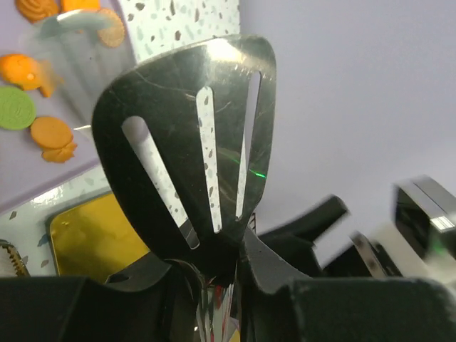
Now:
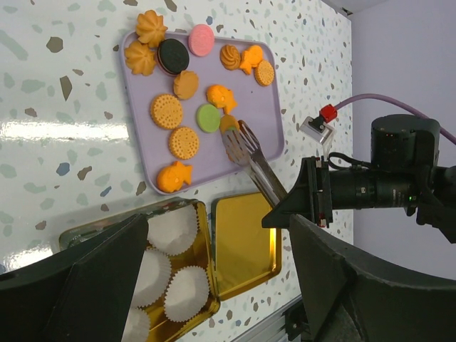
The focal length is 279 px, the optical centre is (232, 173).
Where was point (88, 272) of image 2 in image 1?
on the gripper
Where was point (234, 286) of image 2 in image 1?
hidden
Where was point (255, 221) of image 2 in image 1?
[121, 223]
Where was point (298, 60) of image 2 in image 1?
[165, 7]
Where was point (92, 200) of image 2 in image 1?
out of view
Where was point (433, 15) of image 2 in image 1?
out of view
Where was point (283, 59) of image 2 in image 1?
[140, 5]
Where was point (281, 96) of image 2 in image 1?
[142, 59]
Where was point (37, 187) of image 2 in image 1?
out of view
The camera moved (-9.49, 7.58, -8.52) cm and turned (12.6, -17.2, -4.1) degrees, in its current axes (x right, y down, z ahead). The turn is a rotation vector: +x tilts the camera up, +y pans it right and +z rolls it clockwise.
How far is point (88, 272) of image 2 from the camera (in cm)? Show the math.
Same point in image 1: it moves with the camera, so can't triangulate
Estimated depth ≈ 8.6 cm
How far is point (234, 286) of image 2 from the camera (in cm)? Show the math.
Same point in image 1: hidden, so can't triangulate
Estimated depth ≈ 49.3 cm
